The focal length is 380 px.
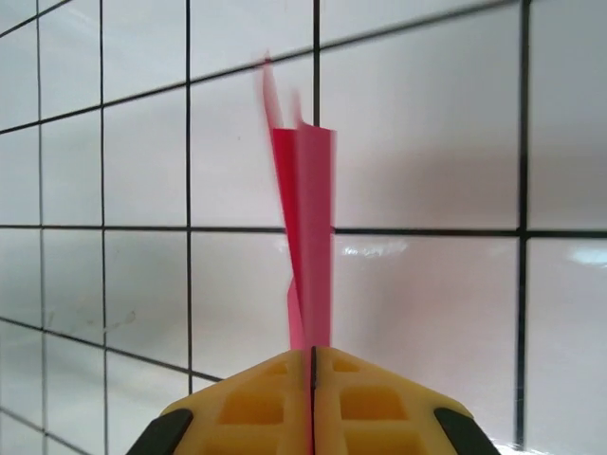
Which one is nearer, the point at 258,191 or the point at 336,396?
the point at 336,396

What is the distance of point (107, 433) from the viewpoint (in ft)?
1.023

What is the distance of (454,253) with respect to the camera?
0.173 m

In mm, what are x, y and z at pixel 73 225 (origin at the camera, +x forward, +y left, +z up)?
(330, 204, 6)

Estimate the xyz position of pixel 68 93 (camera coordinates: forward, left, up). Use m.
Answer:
(0.329, 0.208, 0.123)

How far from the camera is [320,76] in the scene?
20.5 cm

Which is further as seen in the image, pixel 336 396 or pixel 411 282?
pixel 411 282

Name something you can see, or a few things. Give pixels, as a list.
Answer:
- narrow creased magenta-red paper plane (308, 218)

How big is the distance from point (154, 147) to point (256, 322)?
0.490ft

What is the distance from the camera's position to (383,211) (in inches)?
7.47

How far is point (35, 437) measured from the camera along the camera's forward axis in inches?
14.65

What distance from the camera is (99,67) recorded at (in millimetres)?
306

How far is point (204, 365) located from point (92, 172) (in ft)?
0.619

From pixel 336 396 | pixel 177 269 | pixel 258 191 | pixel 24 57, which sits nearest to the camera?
pixel 336 396

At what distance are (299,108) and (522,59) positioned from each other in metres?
0.108

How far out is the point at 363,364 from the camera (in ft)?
0.260

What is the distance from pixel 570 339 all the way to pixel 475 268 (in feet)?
0.148

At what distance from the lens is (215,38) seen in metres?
0.242
